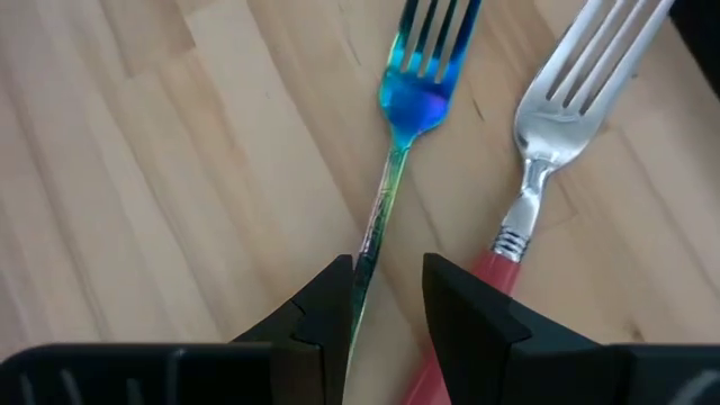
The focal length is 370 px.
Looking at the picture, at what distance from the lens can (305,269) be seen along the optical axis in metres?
0.120

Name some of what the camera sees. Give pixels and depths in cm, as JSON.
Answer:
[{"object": "blue-green fork", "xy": [411, 96], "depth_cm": 11.9}, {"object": "red-handled fork", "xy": [563, 101], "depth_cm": 11.9}]

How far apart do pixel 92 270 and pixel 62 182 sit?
3.3 centimetres

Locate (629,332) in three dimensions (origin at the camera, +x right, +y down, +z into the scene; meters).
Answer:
(0.088, 0.041, 0.116)

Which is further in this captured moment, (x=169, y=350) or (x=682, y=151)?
(x=682, y=151)

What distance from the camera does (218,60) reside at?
12.7cm

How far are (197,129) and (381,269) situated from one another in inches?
3.11

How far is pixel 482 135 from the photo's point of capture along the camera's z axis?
123 millimetres

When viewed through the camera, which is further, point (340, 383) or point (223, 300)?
point (223, 300)

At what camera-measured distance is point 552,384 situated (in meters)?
0.047

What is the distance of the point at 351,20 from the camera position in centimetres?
12.7

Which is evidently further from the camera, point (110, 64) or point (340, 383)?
point (110, 64)

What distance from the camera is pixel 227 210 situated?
0.402 ft

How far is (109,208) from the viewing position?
124 mm

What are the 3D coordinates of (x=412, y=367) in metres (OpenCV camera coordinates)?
(0.018, 0.052, 0.117)

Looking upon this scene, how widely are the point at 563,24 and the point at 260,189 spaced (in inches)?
4.66

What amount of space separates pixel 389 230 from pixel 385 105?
41mm

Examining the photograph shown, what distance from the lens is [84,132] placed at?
0.126 m
